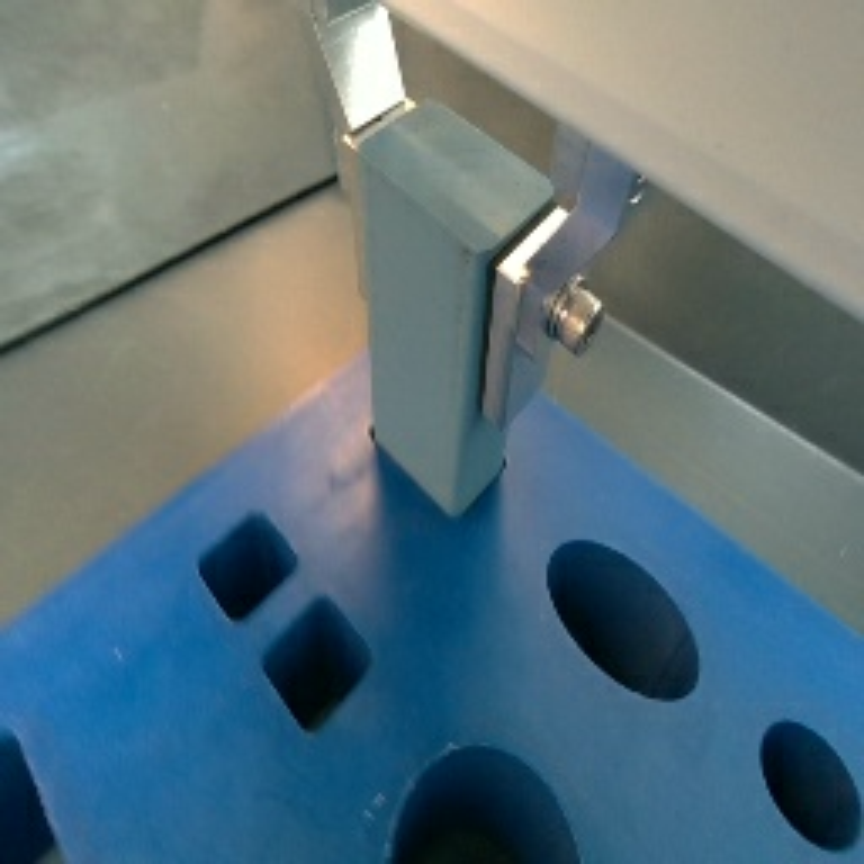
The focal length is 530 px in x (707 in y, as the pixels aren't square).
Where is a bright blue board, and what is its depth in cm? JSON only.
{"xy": [150, 720], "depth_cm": 13.0}
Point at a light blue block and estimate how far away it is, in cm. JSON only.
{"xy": [440, 200], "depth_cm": 11.3}
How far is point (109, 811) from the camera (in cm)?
11.8
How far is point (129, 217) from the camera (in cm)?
31.7
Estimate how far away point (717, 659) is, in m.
0.145
